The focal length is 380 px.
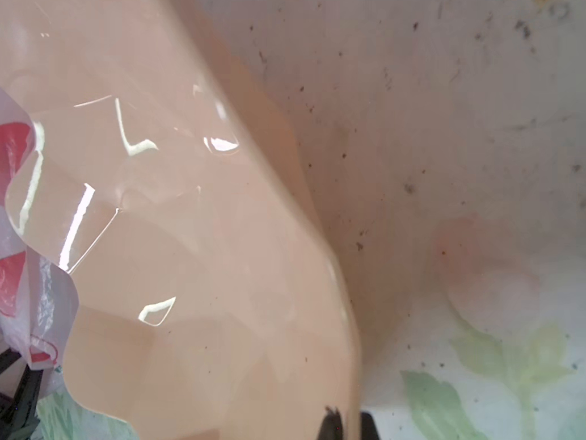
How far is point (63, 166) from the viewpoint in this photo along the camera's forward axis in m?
0.21

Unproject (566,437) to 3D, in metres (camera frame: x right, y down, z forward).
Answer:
(0.091, 0.067, 0.115)

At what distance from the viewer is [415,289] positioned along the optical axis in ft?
0.49

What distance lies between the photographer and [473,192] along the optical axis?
4.90 inches

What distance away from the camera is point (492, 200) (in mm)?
121

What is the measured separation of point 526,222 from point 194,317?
0.17 meters

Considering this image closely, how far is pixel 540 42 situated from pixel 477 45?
19mm

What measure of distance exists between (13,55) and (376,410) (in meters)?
0.20

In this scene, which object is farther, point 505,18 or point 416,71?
point 416,71

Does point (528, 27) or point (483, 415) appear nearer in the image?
point (528, 27)

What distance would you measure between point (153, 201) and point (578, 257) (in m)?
0.18

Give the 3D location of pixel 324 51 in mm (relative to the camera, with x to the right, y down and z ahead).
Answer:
(14, -67, 162)

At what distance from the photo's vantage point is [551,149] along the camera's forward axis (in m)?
0.10

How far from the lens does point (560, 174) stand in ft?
0.34

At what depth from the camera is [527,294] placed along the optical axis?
0.12 m

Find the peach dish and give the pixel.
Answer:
(178, 209)

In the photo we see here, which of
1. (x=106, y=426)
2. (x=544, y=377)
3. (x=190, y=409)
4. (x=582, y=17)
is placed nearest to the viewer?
(x=582, y=17)

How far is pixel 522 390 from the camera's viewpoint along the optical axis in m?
0.12
